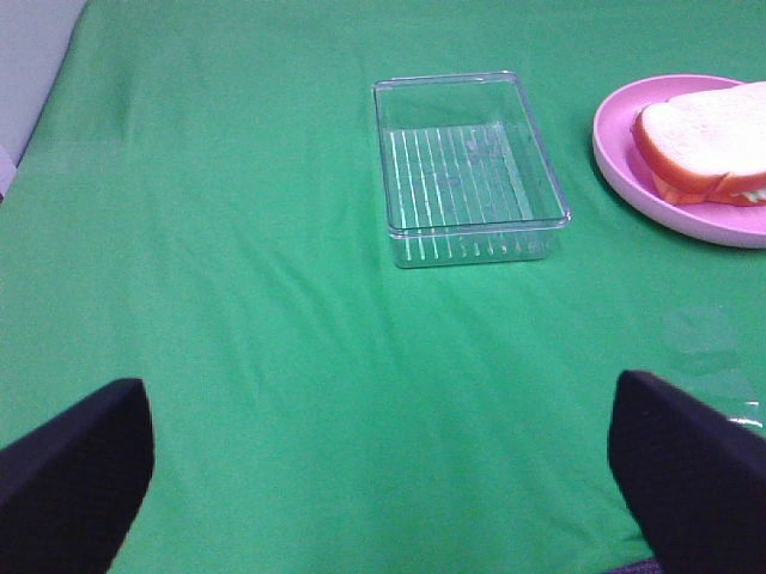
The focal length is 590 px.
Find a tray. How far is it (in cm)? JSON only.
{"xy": [466, 166], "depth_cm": 53.5}
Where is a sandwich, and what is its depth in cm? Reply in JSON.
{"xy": [713, 142], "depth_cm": 49.5}
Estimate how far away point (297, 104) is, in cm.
59.8
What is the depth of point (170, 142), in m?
0.563
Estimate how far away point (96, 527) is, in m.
0.099
